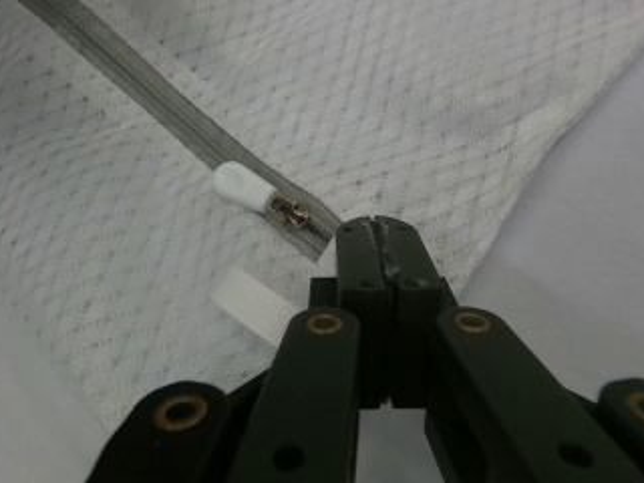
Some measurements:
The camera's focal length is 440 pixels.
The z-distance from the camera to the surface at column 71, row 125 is 16.4 centimeters.
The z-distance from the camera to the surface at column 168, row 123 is 15.2 centimeters.
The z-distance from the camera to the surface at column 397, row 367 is 7.7 centimeters.
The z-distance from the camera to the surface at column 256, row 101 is 14.9 centimeters.
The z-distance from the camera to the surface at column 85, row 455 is 12.2 centimeters.
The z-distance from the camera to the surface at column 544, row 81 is 12.3 centimeters.
